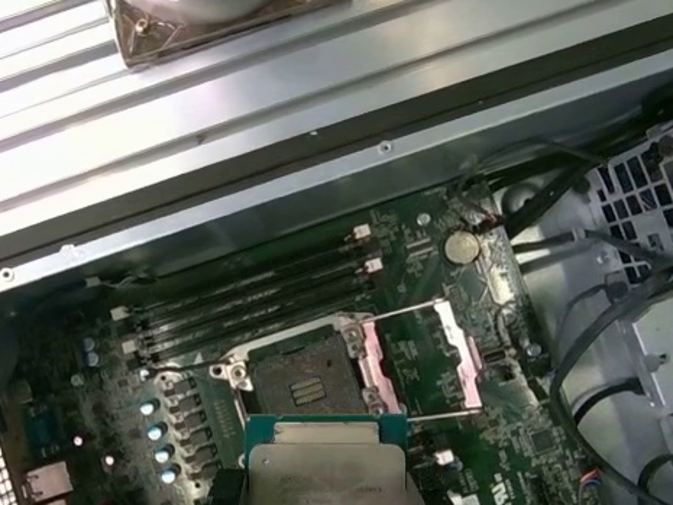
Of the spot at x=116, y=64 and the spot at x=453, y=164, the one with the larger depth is the spot at x=116, y=64.
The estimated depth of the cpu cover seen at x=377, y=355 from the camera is 13 inches.
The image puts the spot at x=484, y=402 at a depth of 13 inches.
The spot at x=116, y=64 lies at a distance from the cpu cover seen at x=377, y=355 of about 10 inches.
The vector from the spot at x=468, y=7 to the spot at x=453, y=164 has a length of 6 inches.
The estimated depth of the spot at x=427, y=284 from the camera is 14 inches.
